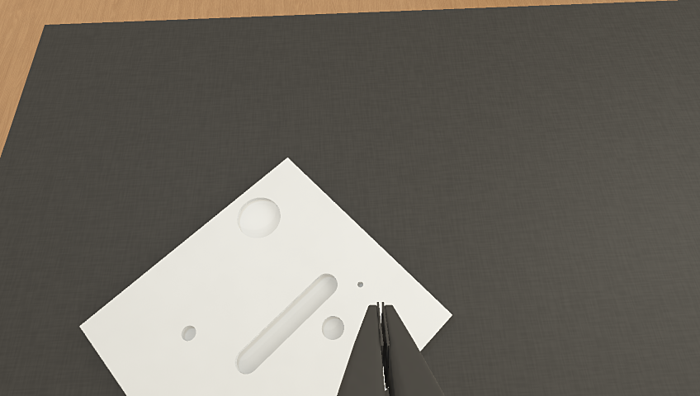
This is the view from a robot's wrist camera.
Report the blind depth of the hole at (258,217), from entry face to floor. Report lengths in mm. 5
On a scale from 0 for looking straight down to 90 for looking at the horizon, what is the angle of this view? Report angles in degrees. 23
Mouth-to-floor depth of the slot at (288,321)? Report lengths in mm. 6
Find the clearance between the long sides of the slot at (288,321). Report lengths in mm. 18
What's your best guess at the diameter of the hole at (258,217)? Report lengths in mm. 36
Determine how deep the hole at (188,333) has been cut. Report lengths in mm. 5
